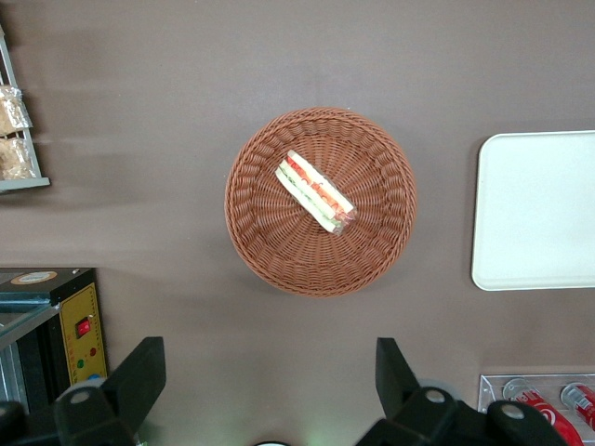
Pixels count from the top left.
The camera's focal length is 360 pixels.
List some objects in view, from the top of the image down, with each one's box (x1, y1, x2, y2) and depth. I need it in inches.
- round wicker basket: [225, 108, 416, 297]; 23.9 in
- white rectangular tray: [472, 131, 595, 291]; 23.8 in
- packaged bread: [0, 138, 35, 180]; 21.9 in
- wrapped sandwich: [275, 151, 357, 234]; 19.1 in
- black yellow toaster machine: [0, 268, 108, 412]; 20.4 in
- white rectangular tray: [478, 374, 595, 445]; 26.1 in

